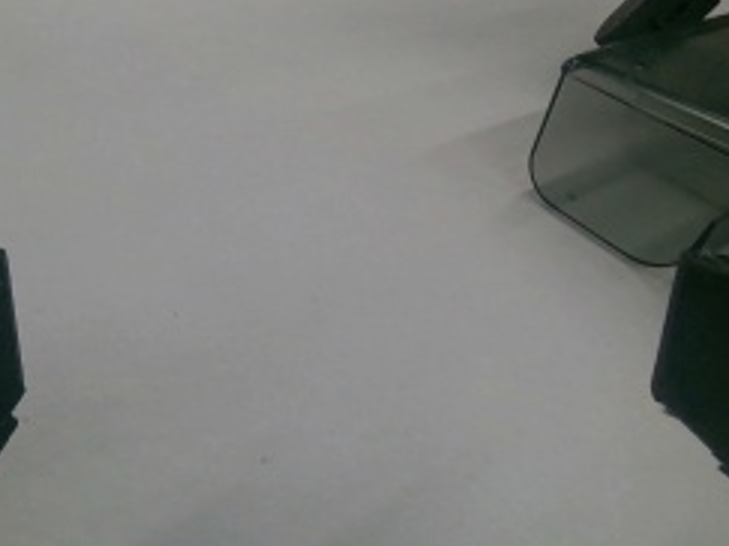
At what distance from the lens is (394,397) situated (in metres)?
0.162

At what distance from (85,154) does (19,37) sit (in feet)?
0.336

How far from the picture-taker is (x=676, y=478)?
16.3cm

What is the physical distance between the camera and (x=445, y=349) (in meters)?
0.178

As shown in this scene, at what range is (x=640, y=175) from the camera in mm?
211

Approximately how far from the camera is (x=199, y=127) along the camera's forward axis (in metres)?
0.237

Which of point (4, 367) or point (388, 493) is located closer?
point (4, 367)

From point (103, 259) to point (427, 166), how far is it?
0.125 meters

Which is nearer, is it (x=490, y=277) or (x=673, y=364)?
(x=673, y=364)

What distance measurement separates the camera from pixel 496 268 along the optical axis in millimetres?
208

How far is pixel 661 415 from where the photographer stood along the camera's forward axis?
0.177m

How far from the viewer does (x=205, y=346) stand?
160mm

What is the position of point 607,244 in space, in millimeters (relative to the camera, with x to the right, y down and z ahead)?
(79, -10, 230)

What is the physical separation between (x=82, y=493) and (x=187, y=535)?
2.3 cm

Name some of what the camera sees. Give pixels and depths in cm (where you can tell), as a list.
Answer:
- clear smoky box (685, 145)
- white table (262, 187): 21.6 cm

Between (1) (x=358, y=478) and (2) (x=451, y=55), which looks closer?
(1) (x=358, y=478)

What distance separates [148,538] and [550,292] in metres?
0.135

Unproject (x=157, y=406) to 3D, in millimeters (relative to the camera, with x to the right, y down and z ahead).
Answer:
(-47, 30, 144)
